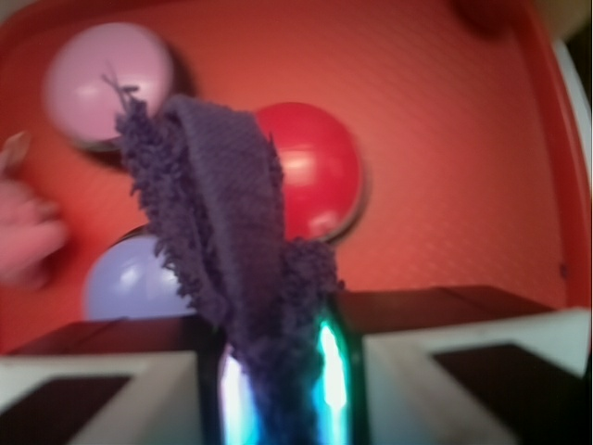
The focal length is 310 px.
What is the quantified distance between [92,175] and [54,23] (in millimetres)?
124

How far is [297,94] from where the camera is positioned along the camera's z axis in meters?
0.188

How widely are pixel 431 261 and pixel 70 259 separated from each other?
0.222 meters

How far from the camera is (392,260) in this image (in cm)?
17.8

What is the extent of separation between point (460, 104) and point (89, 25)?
0.257 meters

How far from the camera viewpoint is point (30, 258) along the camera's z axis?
161mm

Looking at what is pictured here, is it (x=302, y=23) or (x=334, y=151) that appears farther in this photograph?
(x=302, y=23)

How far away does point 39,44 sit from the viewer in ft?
0.658

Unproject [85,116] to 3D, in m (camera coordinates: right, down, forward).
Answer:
(-0.105, -0.059, 0.157)

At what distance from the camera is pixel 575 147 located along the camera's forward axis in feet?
0.548

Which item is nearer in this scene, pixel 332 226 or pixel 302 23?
pixel 332 226

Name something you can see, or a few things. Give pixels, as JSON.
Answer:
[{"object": "dark purple cloth scrap", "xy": [218, 241]}]

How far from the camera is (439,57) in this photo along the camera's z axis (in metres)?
0.187

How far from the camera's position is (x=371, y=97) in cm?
18.6

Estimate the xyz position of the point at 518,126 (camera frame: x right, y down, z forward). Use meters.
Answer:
(0.150, -0.064, 0.182)

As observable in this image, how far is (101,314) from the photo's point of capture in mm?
151

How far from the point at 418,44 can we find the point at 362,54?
37 mm

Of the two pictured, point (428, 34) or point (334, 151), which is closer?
point (334, 151)
